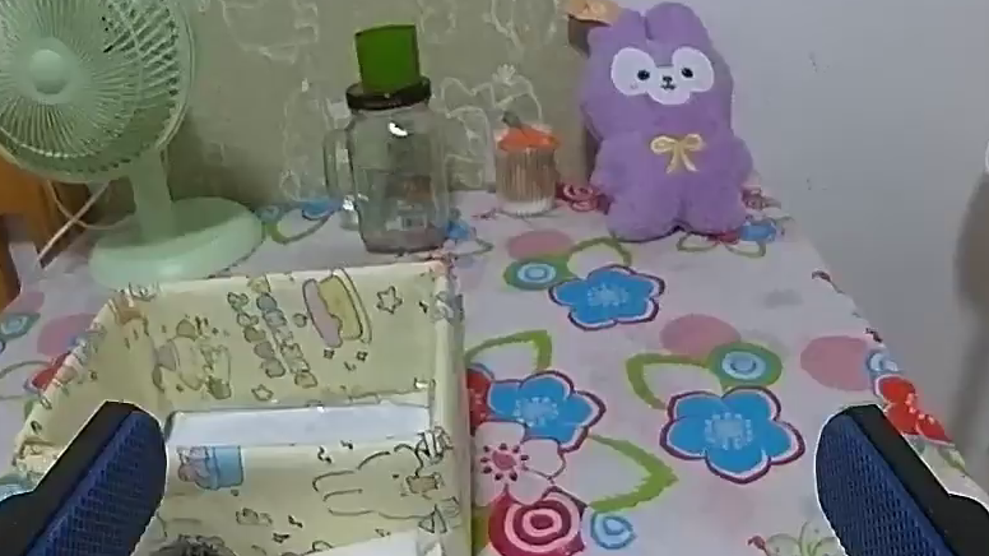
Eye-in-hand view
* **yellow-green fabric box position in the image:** (295,398)
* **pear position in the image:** Not in view
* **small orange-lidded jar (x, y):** (525,172)
